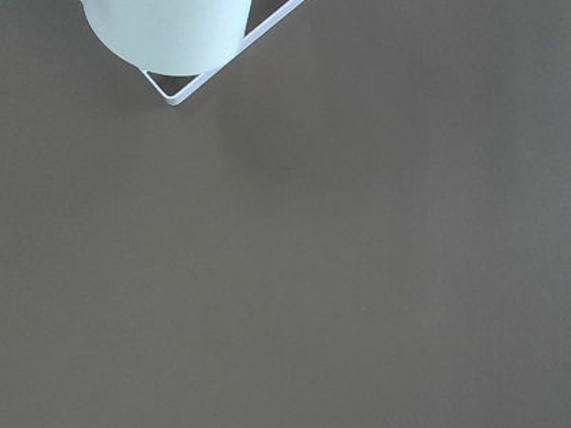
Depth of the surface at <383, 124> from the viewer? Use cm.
Depth: 38.6 centimetres.
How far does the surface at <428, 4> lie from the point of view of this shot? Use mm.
Roughly 395 millimetres.
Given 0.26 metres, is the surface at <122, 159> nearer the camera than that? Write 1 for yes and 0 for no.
0
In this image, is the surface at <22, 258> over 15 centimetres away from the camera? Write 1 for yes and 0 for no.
1
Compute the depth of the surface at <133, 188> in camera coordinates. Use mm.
Depth: 375 millimetres.
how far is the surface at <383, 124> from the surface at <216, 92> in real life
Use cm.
Around 10.2 centimetres.
